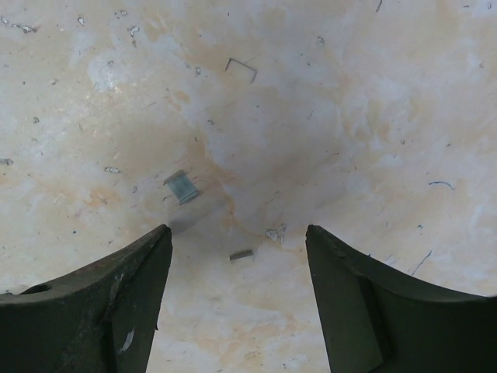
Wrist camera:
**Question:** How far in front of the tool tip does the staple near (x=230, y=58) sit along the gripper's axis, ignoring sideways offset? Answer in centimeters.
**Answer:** Still 4.5 centimeters.

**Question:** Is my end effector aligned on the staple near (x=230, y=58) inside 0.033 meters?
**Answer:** no

